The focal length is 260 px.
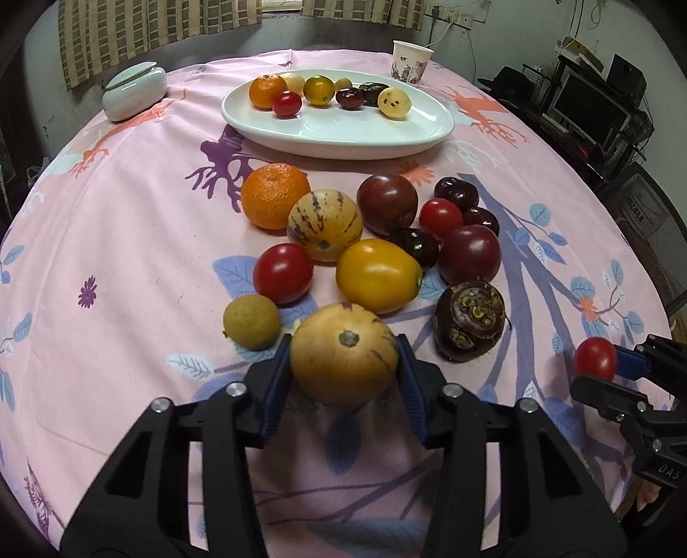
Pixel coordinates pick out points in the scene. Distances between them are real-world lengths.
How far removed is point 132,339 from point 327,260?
5.00 inches

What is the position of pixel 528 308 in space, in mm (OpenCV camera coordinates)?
(129, 26, 151)

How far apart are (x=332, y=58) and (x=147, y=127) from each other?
1.356ft

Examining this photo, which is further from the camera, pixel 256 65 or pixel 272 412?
pixel 256 65

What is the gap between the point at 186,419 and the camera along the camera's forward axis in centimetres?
6.4

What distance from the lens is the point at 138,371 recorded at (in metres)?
0.104

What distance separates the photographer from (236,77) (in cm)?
35.2

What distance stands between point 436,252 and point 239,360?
12.0 centimetres

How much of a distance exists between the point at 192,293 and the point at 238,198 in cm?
8.3

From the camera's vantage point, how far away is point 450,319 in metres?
0.120

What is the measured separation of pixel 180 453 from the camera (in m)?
0.055

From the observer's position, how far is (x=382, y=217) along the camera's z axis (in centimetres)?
15.5

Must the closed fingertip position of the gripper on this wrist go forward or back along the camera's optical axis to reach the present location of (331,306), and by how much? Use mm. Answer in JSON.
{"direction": "back", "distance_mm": 18}

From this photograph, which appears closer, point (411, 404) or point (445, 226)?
point (411, 404)

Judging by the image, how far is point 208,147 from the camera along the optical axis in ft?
0.710

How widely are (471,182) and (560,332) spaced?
158 millimetres

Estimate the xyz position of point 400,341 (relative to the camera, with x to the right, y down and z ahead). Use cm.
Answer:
(2.5, 3.0, 10.9)

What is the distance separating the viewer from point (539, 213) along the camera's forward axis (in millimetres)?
213

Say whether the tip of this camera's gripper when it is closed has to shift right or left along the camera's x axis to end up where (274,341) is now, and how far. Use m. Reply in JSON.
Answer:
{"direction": "left", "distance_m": 0.032}

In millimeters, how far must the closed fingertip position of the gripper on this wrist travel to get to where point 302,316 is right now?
25

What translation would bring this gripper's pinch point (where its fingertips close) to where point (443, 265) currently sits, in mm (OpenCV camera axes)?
(59, -38, 16)

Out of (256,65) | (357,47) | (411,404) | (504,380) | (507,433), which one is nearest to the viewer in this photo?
(507,433)

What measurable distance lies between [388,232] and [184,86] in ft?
1.634

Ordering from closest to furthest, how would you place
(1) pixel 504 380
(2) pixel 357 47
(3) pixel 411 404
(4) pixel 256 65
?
(3) pixel 411 404
(1) pixel 504 380
(4) pixel 256 65
(2) pixel 357 47

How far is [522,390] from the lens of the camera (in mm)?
118

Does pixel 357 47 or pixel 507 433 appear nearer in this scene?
pixel 507 433

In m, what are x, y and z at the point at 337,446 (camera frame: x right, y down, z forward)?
(-0.002, 0.077, 0.098)
